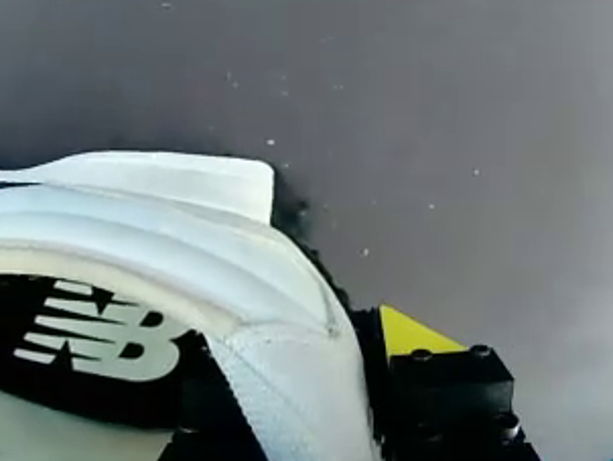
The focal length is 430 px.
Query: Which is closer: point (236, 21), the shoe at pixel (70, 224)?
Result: Should be the shoe at pixel (70, 224).
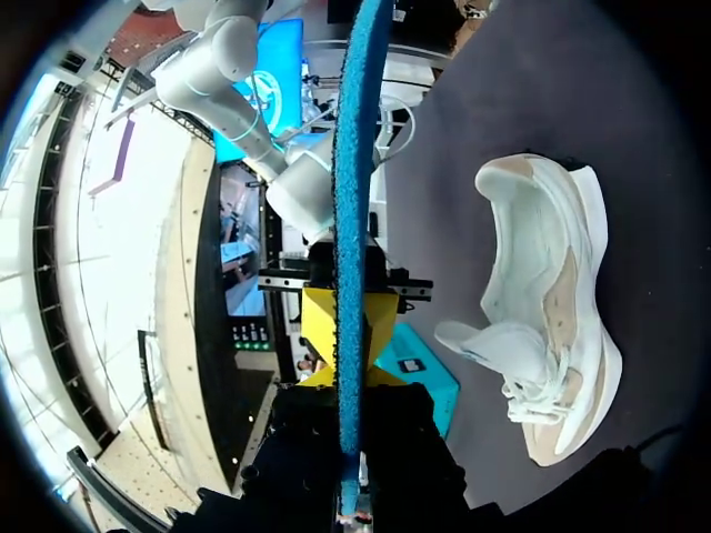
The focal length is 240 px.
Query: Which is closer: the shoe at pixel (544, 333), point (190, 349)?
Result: Should be the shoe at pixel (544, 333).
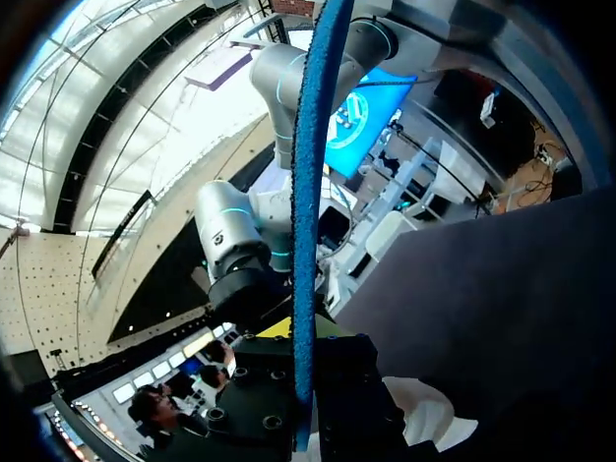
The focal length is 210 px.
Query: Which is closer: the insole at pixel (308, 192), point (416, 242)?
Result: Should be the insole at pixel (308, 192).
